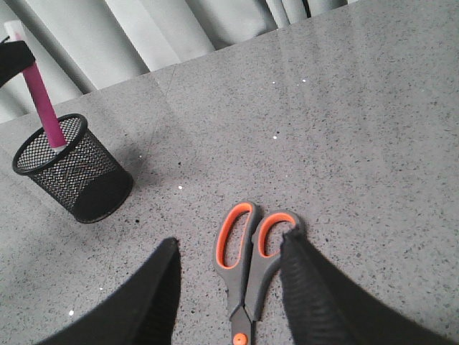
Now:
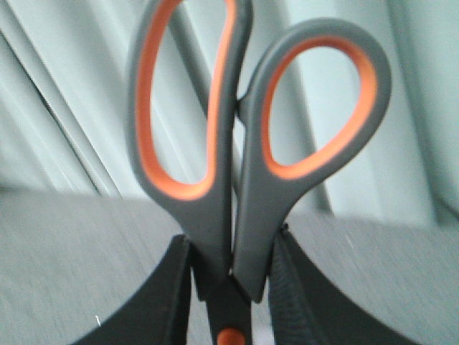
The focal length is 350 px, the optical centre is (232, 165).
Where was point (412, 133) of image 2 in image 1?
out of view
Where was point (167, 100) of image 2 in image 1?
out of view
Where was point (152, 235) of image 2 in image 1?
[15, 141]
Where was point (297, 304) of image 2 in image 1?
on the gripper
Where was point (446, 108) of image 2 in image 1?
out of view
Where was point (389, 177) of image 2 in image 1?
[169, 27]
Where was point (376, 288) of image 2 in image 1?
[172, 100]
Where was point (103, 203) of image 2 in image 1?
out of view
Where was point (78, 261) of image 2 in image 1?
out of view
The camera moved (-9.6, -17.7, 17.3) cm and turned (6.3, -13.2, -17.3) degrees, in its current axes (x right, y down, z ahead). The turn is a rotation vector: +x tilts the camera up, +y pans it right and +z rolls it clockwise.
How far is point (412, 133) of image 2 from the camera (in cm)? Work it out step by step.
Match in image 1: out of view, so can't triangulate
Depth by eye ≈ 40.6 cm
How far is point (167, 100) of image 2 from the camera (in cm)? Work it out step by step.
Match in image 1: out of view, so can't triangulate
Depth by eye ≈ 50.2 cm
